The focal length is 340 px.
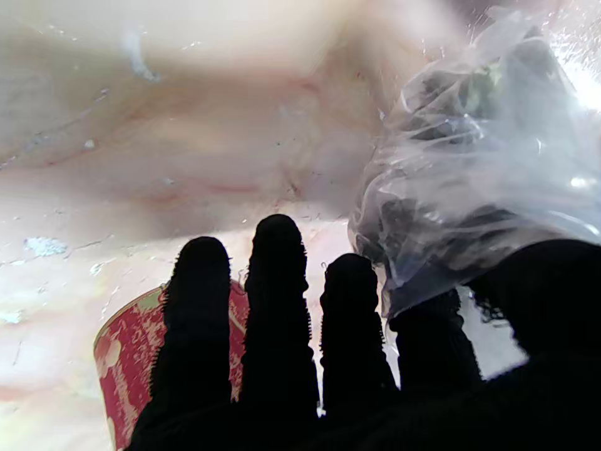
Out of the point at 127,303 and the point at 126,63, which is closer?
the point at 126,63

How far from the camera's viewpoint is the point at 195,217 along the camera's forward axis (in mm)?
200

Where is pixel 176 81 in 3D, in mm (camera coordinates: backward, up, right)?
(-147, 60, -51)

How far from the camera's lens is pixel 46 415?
0.243 meters

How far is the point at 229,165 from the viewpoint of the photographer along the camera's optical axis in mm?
188

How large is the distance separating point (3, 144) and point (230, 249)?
0.125 meters

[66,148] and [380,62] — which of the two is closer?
[66,148]

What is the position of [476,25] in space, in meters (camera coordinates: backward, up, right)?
(-0.208, 0.129, 0.114)

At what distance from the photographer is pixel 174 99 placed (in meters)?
0.152

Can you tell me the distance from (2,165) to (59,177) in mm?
17

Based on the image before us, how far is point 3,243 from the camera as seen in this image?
157 mm

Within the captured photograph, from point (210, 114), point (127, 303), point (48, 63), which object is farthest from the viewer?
point (127, 303)

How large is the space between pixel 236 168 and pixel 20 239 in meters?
0.100

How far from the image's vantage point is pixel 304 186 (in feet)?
0.760

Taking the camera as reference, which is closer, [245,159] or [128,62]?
[128,62]

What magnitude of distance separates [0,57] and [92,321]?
0.145 metres

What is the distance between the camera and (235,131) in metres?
0.177

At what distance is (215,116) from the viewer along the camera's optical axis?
16.6 centimetres

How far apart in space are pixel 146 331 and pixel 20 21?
15.5 centimetres

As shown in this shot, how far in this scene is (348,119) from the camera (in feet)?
0.691

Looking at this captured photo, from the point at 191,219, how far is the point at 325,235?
0.118 m

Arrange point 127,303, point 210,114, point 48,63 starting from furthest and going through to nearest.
point 127,303, point 210,114, point 48,63

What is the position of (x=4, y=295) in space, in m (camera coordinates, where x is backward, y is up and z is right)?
(-0.172, -0.032, -0.137)
